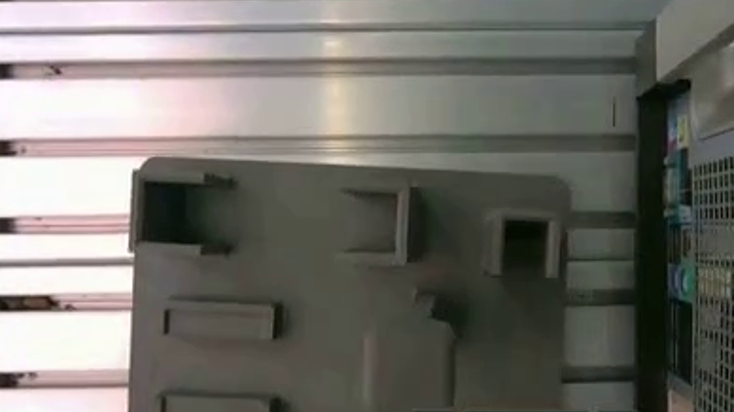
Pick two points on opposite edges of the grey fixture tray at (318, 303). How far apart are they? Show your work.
Actual size ≈ 21.6 cm
Edges: (130, 363), (560, 371)
Size in pixels = √((560 − 130)² + (371 − 363)²) = 430 px
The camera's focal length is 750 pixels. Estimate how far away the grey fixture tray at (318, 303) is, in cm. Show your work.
Depth = focal length × actual size ÷ size in pixels = 750 × 21.6 ÷ 430 = 37.7 cm
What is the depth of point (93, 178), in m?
0.382
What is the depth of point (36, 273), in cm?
38.2
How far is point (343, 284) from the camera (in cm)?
37.6
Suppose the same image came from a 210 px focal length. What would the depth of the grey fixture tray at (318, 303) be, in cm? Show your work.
Depth = focal length × actual size ÷ size in pixels = 210 × 21.6 ÷ 430 = 10.5 cm
